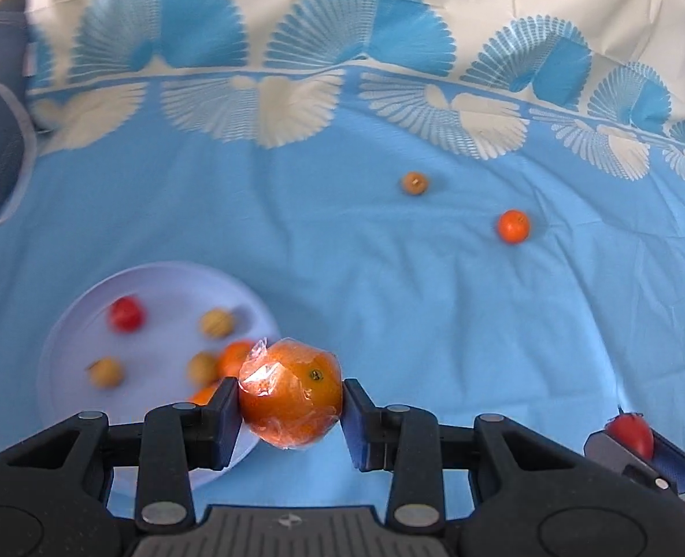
Prompt: closer to camera: the spot at pixel x=462, y=124 or the spot at pixel x=488, y=351?
Response: The spot at pixel x=488, y=351 is closer to the camera.

Prompt: How far is the spot at pixel x=134, y=227 from where the picture was taken, in cm?
Response: 39.5 cm, roughly.

Prompt: Farther one, the spot at pixel x=425, y=324 or the spot at pixel x=591, y=184?
Response: The spot at pixel x=591, y=184 is further away.

Prompt: Say the depth of the spot at pixel x=209, y=172. I need it in cm.
Response: That's 44.6 cm.

Prompt: How much distance separates the camera from the spot at pixel x=97, y=298, in cm?
Response: About 32.7 cm from the camera.

Prompt: How far off is the spot at pixel x=591, y=184 from the spot at pixel x=97, y=298, in cm?
Response: About 63.5 cm, straight-line.

